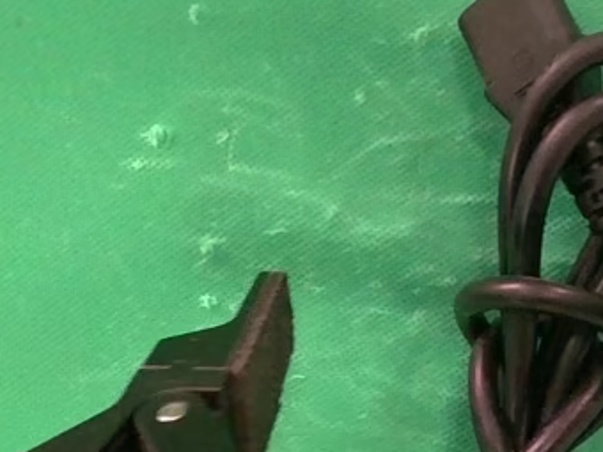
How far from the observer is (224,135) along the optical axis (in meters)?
0.20

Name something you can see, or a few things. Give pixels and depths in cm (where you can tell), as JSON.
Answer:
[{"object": "power cord", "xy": [561, 355]}, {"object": "chunky plug", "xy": [524, 27], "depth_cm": 16.3}]

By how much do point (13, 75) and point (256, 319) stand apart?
0.10 m

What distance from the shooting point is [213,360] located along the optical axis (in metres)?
0.13

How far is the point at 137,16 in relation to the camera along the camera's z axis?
20.0 cm

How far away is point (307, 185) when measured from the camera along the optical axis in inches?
7.74

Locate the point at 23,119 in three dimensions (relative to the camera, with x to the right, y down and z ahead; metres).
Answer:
(-0.067, -0.026, 0.208)

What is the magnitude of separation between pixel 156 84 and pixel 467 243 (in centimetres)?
8.6

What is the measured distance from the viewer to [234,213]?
20.1 cm

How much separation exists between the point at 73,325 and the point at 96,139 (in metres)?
0.05

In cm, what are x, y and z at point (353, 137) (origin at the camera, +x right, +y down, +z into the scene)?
(1.4, -2.2, 19.3)

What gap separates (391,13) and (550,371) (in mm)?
94

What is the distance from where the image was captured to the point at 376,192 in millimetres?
194

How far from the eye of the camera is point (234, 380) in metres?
0.13

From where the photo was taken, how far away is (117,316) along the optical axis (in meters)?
0.21

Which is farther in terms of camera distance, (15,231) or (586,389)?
(15,231)
